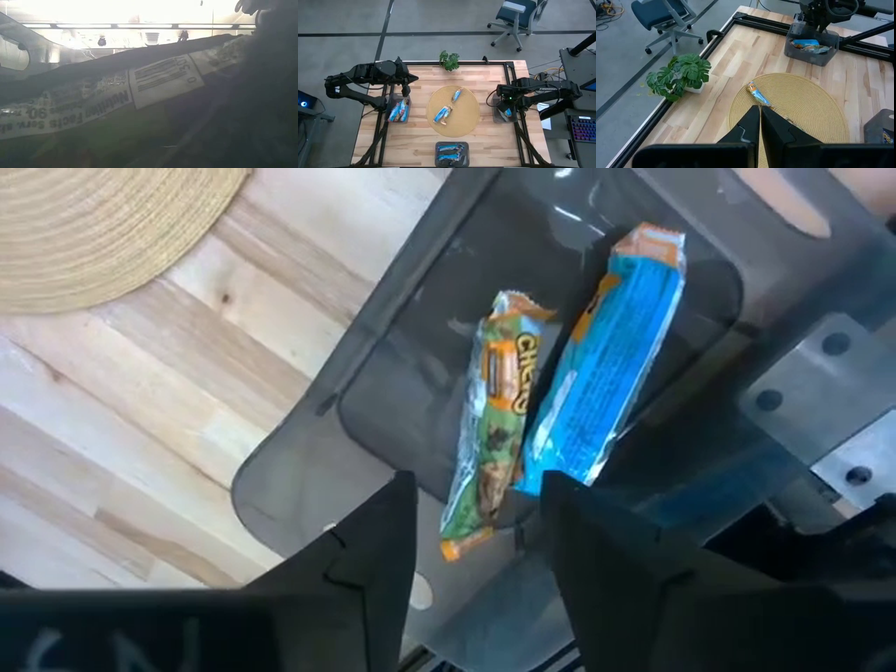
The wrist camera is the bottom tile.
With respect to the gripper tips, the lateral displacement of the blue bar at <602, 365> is 5.1cm right.
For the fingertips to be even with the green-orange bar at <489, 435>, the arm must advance 8.4cm.
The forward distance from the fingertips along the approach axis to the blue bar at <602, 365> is 7.7cm.
